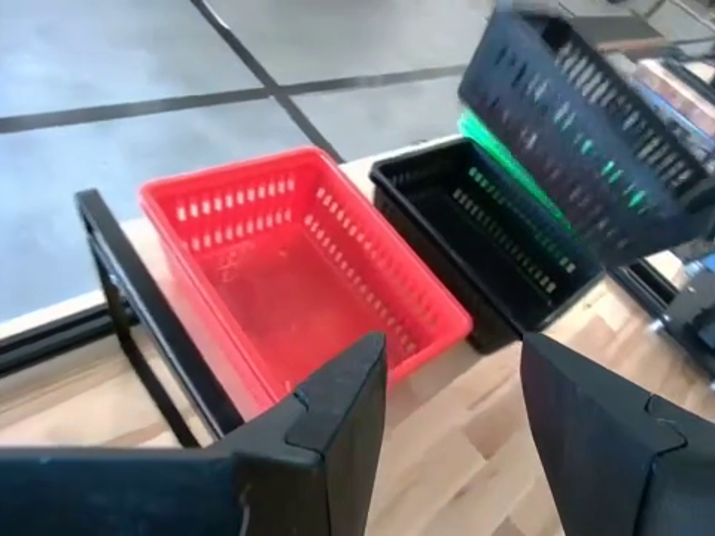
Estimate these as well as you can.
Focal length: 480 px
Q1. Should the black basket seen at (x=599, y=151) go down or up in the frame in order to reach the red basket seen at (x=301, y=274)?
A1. Down.

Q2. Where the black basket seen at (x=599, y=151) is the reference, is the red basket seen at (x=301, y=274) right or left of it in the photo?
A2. Left.

